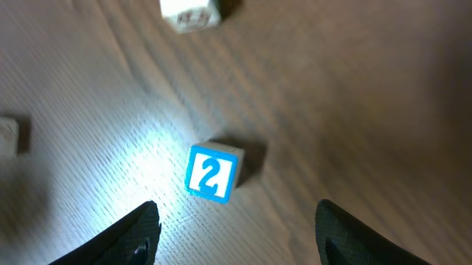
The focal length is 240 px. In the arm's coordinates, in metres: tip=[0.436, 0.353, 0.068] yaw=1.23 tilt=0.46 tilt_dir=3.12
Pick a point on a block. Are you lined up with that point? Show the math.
Block: pixel (215, 158)
Going straight down, the gripper lands at: (250, 181)
Offset right in the picture ~ -0.018 m
Offset up in the picture ~ 0.019 m
Picture right, in the arm's axes = (cos(yaw), sin(yaw)) = (cos(1.23), sin(1.23)) = (0.334, 0.942)
Picture up, in the arm's axes = (-sin(yaw), cos(yaw)) = (-0.942, 0.334)
Move = offset right * picture right + offset up * picture up = -0.018 * (0.334, 0.942) + 0.019 * (-0.942, 0.334) = (-0.024, -0.011) m
New position = tip + move = (0.436, 0.353) + (-0.024, -0.011) = (0.412, 0.342) m
Distance to move = sqrt((-0.024)**2 + (-0.011)**2) = 0.026 m
Lined up (within 0.02 m)? 0.026 >= 0.02, so no
